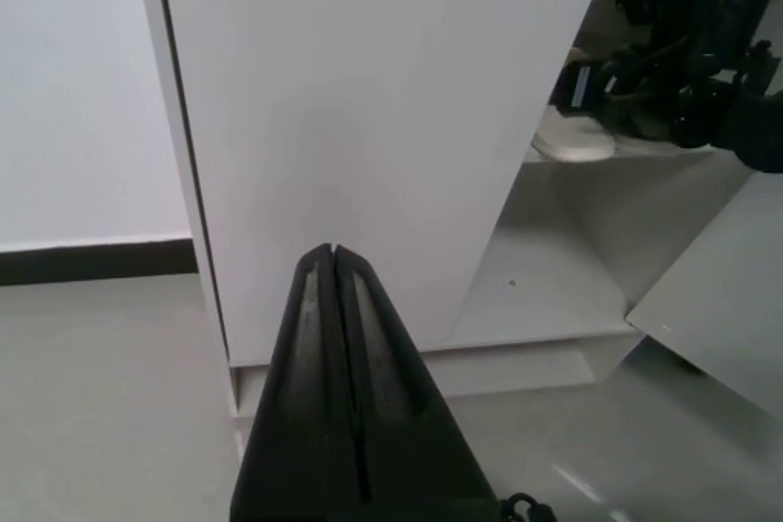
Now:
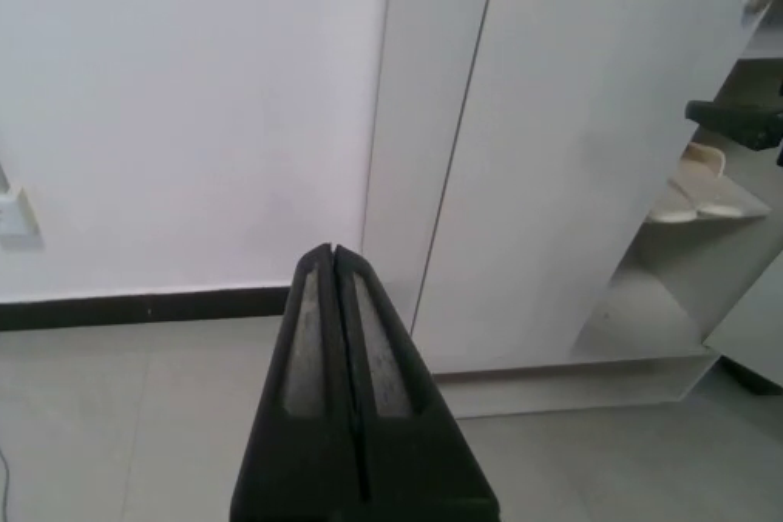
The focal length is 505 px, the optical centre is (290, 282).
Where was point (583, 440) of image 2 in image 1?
[477, 436]
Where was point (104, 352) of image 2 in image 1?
out of view
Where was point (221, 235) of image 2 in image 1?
[25, 180]
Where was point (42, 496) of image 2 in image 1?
out of view
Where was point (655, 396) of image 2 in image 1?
[577, 379]
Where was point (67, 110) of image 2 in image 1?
out of view
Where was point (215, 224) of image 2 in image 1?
[12, 167]
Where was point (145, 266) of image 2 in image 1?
out of view
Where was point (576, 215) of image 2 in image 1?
[401, 145]
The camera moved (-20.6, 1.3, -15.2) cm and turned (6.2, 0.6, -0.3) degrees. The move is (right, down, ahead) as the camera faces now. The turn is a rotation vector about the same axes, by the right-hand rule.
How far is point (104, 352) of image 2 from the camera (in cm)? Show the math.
Same point in image 1: out of view, so can't triangulate
Estimated depth ≈ 77.1 cm
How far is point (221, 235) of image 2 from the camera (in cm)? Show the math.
Same point in image 1: (25, 180)
Lens distortion: small
Without the rotation = (25, 180) rotated by (-6.2, -0.6, 0.3) degrees = (23, 234)
Disparity in x = 23 − 221 = -198 px
Pixels from centre = 23 − 290 = -267 px
Depth = (focal length × move right − pixels from centre × move ahead) ÷ disparity = (505 × (-20.6) − (-267) × (-15.2)) ÷ (-198) = (-10403 − 4058.4) ÷ (-198) = -14461.4 ÷ (-198) = 73.0 cm
